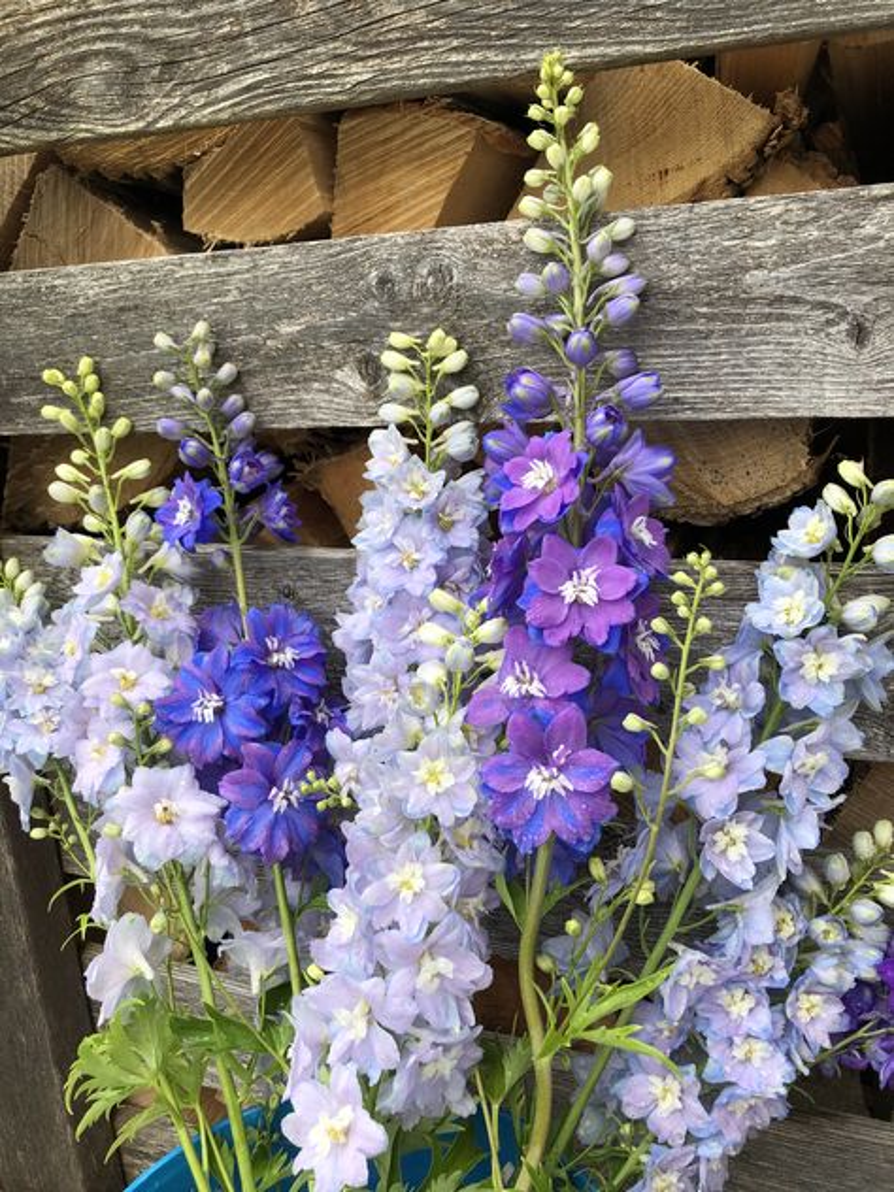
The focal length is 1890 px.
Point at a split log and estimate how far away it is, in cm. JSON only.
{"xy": [676, 134], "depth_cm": 93.9}
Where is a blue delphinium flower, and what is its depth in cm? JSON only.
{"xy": [272, 802], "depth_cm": 92.8}
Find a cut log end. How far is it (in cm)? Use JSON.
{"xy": [264, 183], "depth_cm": 103.4}
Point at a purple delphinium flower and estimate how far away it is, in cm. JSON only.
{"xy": [549, 779], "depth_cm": 81.7}
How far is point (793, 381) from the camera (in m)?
0.91
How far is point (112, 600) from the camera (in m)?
0.96
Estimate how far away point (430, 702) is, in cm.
85.8
